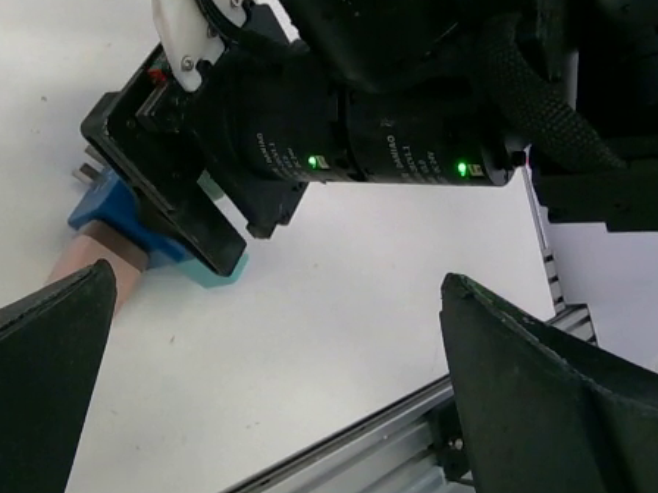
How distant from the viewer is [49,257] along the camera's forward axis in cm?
34.2

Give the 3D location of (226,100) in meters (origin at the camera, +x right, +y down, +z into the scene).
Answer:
(-0.041, -0.059, 0.228)

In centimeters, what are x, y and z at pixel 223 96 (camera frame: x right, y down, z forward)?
(-4.2, -6.1, 22.7)

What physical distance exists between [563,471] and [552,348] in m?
0.02

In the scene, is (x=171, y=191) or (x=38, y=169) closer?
(x=171, y=191)

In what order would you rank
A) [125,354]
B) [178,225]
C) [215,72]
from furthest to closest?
1. [125,354]
2. [178,225]
3. [215,72]

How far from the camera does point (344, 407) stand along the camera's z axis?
49.1 centimetres

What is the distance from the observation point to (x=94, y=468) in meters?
0.34

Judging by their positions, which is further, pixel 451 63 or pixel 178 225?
pixel 178 225

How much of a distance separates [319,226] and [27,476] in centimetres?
40.5

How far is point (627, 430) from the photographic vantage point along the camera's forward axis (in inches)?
2.68

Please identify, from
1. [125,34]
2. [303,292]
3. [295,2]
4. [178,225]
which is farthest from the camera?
[303,292]

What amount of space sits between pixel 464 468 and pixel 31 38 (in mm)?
508

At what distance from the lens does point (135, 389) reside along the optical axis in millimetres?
369

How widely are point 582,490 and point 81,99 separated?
0.37 meters

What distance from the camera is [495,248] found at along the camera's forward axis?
2.272 ft

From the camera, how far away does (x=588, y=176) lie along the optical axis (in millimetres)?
159

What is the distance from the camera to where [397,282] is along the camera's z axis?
0.56 meters

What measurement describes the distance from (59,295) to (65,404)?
0.075 ft

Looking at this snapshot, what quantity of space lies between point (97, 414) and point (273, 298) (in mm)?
157

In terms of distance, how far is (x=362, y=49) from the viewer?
15.3cm

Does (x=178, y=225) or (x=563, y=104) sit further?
(x=178, y=225)

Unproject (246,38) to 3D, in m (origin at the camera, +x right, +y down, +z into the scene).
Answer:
(-0.033, -0.084, 0.225)
